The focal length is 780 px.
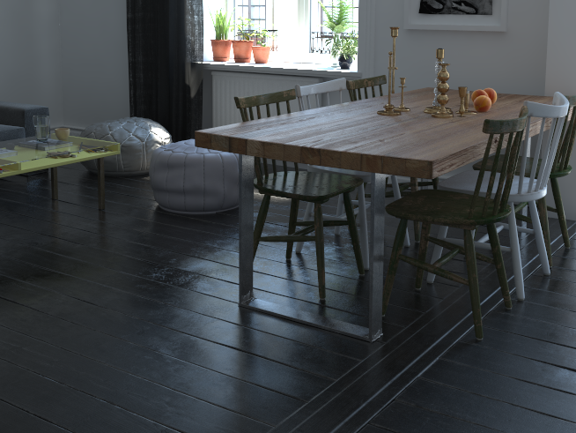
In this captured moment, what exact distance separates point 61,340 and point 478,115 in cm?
205

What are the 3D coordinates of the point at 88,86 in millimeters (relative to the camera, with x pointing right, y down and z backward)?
(-1783, -1154, -6867)

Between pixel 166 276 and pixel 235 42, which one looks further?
pixel 235 42

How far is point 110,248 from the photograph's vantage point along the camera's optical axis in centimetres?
397

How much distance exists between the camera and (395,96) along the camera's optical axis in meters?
4.30

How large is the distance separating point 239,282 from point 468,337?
3.03 feet

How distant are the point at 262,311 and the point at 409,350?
2.09ft

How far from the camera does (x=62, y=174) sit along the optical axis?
5643 mm

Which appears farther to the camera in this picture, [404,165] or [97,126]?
[97,126]

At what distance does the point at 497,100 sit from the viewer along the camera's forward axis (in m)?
4.18

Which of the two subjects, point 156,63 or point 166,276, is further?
point 156,63

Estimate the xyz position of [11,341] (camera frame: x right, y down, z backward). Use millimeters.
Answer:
(-999, 444, -2897)

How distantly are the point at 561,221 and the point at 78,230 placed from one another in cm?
254

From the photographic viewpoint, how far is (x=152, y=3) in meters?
6.04

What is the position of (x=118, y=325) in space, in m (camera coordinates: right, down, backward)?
(-0.64, 0.41, -3.04)

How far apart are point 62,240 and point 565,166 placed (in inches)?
101

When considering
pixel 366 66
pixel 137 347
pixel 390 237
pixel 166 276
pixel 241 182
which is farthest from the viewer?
pixel 366 66

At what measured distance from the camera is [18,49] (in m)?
6.62

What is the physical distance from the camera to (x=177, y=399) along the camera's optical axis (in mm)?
2496

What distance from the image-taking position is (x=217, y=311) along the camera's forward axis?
3177mm

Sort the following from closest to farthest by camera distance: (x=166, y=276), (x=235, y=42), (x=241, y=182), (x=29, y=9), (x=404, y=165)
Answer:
(x=404, y=165) → (x=241, y=182) → (x=166, y=276) → (x=235, y=42) → (x=29, y=9)

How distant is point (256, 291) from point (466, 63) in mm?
2317

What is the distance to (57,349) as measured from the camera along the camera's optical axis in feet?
9.30
